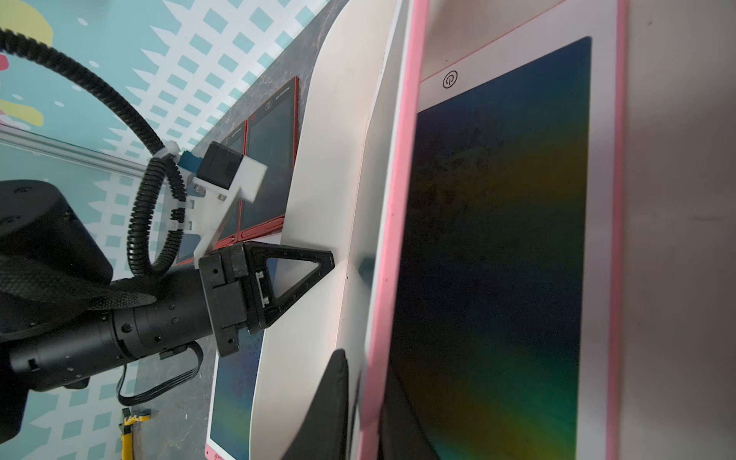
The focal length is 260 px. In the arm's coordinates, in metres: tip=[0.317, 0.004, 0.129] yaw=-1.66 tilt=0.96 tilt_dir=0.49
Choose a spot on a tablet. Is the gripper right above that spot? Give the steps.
Tablet: at (504, 342)
Where the gripper would land: (463, 340)
Gap right in the image: about 0.026 m
Gap up in the image: about 0.001 m
Image right, in the arm's axes = (cos(yaw), sin(yaw)) = (cos(-1.66), sin(-1.66)) = (-0.089, -0.996)
Image up, in the arm's axes = (-sin(yaw), cos(yaw)) = (0.996, -0.089)
Move = gap right * image right + gap up * image up = 0.026 * (-0.089, -0.996) + 0.001 * (0.996, -0.089) = (-0.001, -0.026) m
Target = tip + move = (0.317, 0.004) + (-0.001, -0.026) = (0.316, -0.022) m
Length of the move = sqrt((-0.001)^2 + (-0.026)^2) = 0.026 m
Lined up (within 0.02 m)? 0.026 >= 0.02, so no
